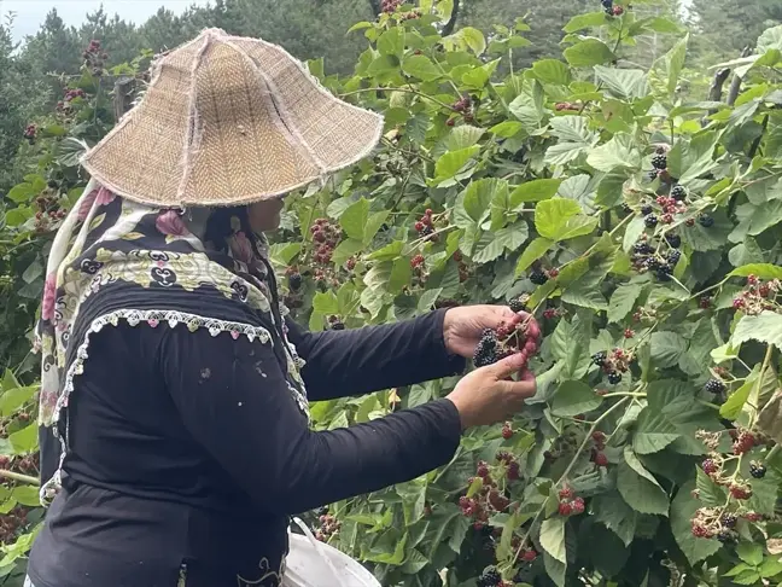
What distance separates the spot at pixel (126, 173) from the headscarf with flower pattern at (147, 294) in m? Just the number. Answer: 0.17
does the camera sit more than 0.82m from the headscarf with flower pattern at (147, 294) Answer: Yes
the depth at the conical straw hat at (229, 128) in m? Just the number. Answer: 1.90
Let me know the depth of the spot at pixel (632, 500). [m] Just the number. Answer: 1.92
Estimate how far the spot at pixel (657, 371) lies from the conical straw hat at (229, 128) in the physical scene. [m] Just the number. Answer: 0.64
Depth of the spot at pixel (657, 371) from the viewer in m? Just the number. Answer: 1.98
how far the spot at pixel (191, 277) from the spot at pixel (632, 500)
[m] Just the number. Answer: 0.63
